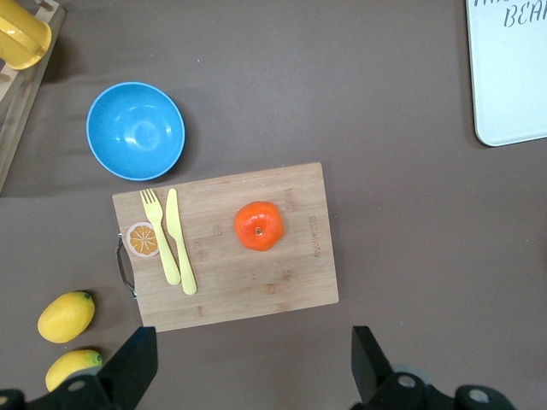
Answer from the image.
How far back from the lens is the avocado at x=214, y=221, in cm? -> I can't tell, because I don't see any avocado.
